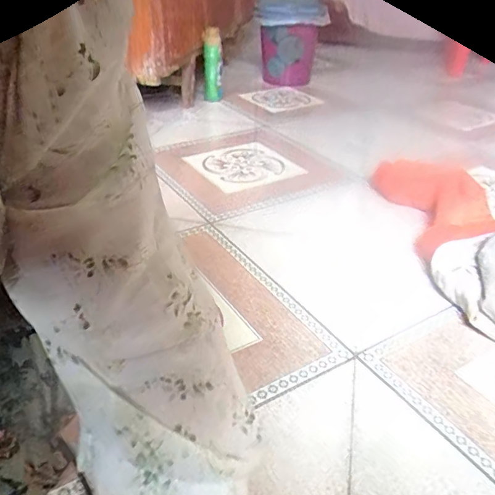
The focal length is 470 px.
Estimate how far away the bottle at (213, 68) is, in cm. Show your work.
Edge pixels: (211, 27), (214, 102)
Real size ≈ 24.1 cm
Apparent size = sqrt((214 - 211)^2 + (102 - 27)^2) = 75 px
Distance from the camera = focal length * real size / apparent size = 470 * 24.1 / 75 = 151.0 cm
